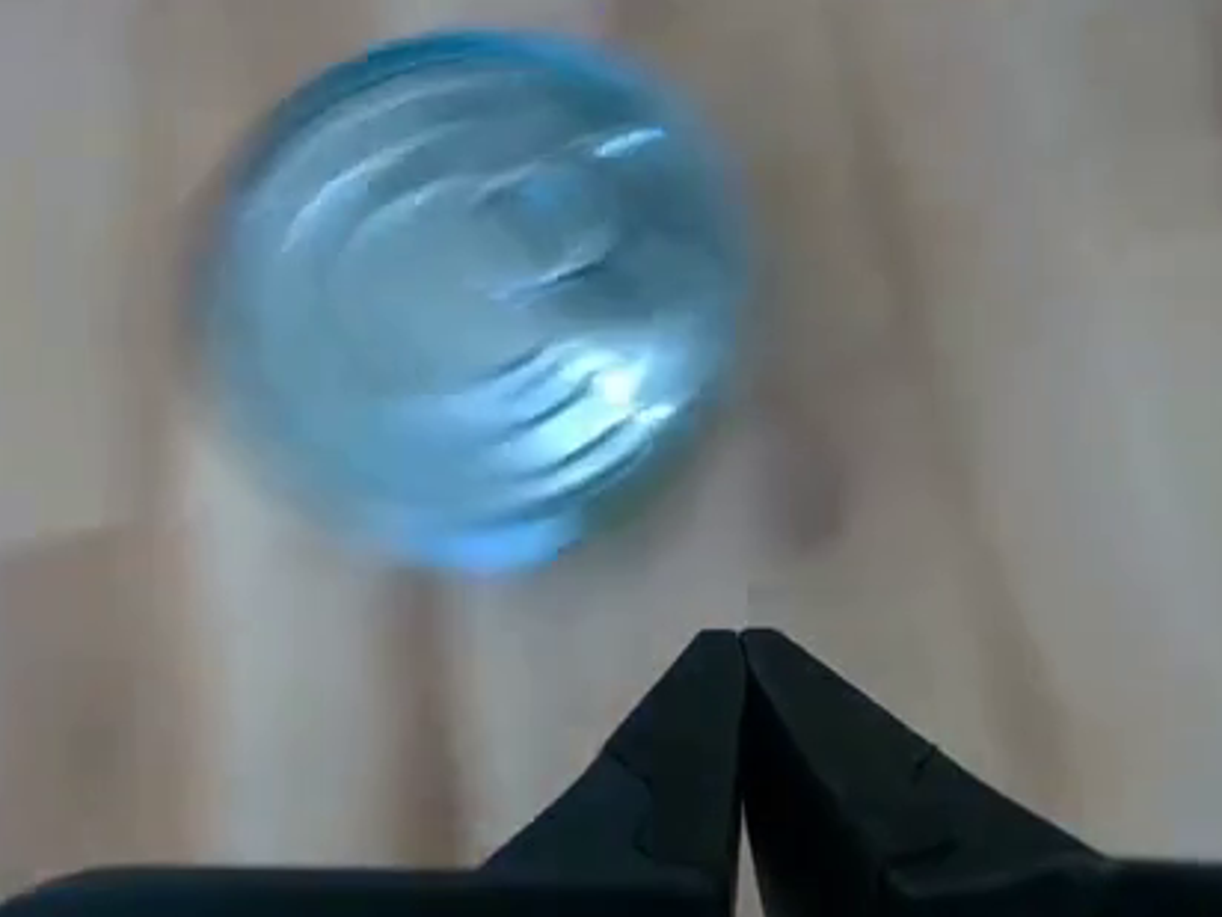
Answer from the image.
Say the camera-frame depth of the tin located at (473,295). 6.6 inches
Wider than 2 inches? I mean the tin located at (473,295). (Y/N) Y
